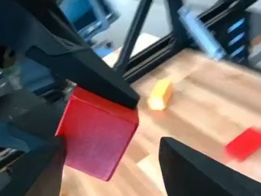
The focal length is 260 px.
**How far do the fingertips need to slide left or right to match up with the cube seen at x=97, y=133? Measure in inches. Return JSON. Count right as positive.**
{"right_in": -0.3}

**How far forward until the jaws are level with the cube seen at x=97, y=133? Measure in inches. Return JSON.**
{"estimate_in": 0.3}

